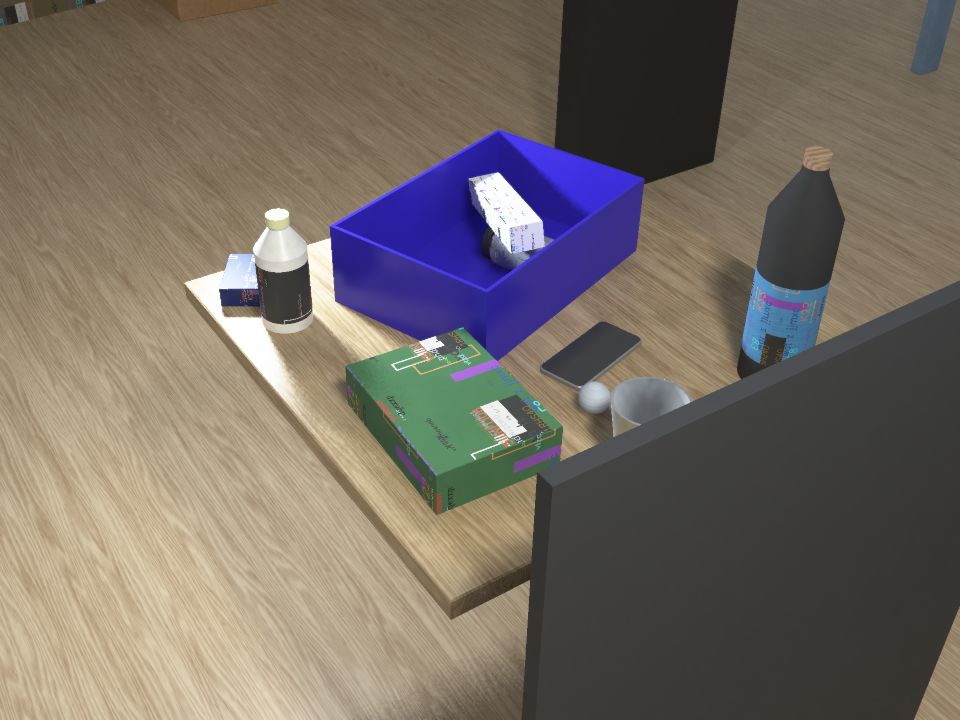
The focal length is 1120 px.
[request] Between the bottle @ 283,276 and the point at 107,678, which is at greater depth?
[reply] the point at 107,678
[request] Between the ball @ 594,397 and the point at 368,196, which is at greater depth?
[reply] the point at 368,196
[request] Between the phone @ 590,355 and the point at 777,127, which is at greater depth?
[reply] the point at 777,127
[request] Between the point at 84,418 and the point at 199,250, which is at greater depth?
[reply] the point at 199,250
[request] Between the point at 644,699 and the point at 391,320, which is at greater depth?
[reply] the point at 391,320
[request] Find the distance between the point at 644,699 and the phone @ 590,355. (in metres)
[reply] about 0.5 m
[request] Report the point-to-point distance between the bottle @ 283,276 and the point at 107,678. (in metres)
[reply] about 0.9 m
